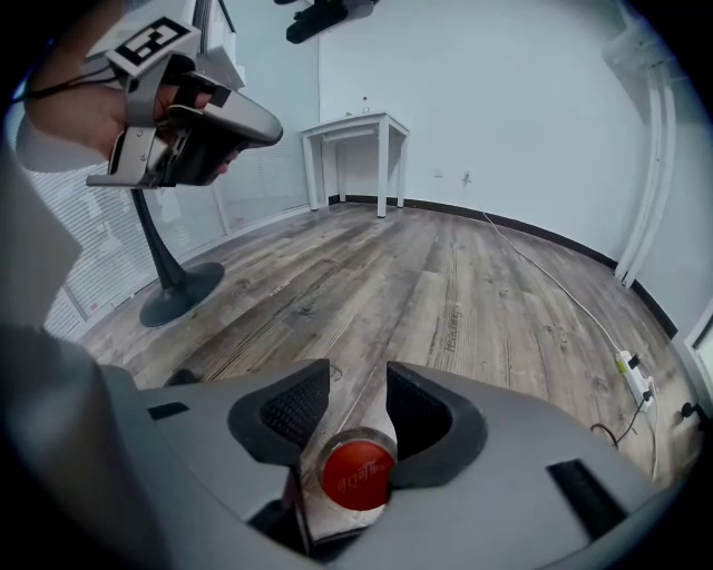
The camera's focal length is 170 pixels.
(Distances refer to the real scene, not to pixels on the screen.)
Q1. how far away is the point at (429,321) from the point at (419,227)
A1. 32.3 in.

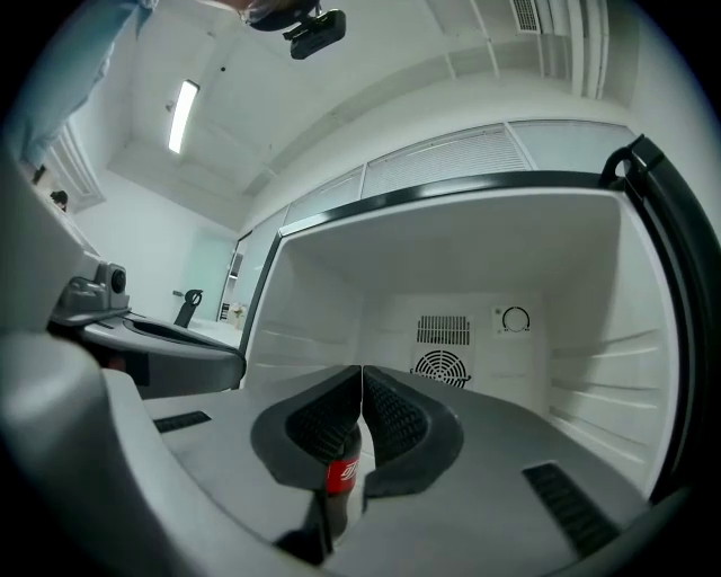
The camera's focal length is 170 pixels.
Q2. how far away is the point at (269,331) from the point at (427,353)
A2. 10.0 in.

